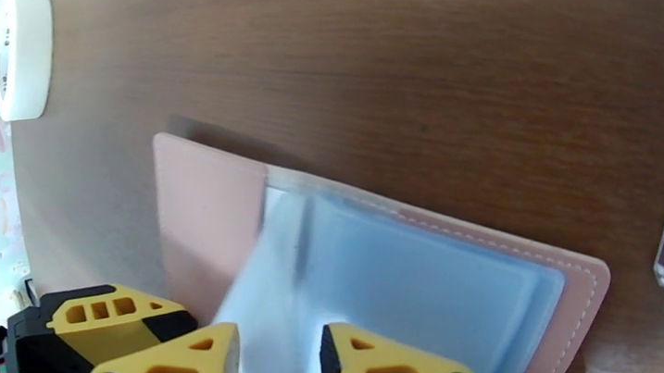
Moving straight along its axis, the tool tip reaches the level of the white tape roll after 7 in.
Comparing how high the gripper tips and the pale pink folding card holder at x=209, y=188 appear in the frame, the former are lower.
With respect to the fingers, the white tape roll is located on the left.
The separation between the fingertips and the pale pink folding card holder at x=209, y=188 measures 3 in.
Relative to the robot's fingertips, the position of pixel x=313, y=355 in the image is lower.
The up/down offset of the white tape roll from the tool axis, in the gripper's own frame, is 1 in up.
